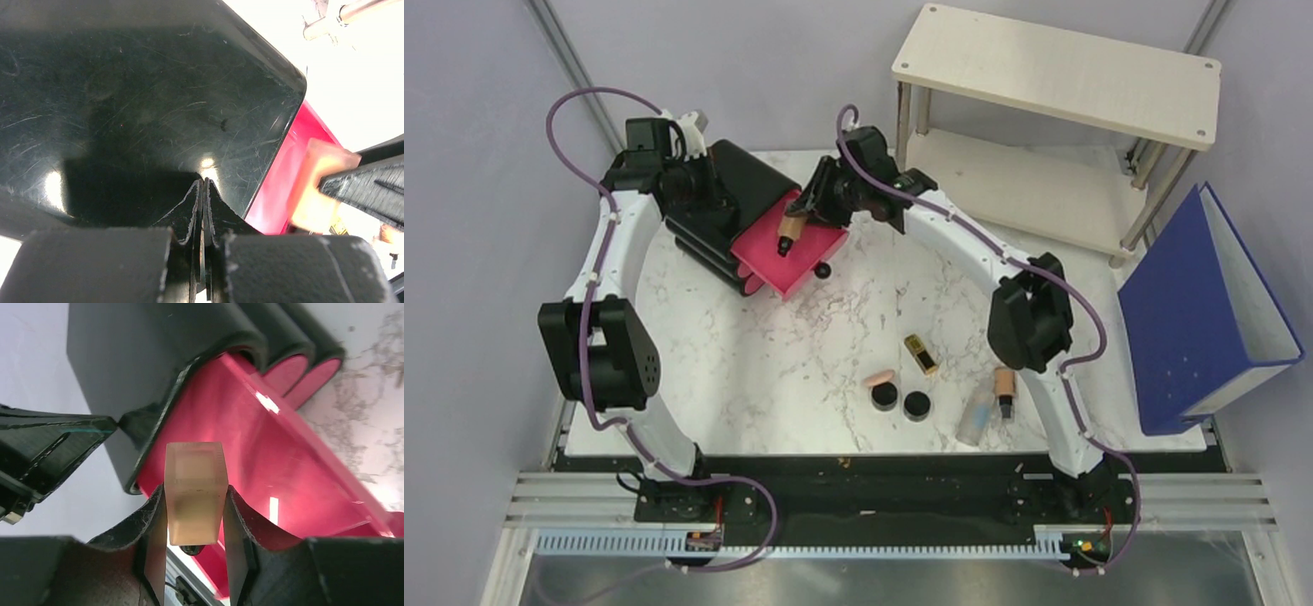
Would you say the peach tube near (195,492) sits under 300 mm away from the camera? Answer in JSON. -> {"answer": true}
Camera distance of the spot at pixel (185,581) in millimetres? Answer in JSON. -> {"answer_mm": 569}
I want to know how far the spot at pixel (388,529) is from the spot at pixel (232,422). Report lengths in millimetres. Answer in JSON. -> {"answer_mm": 111}
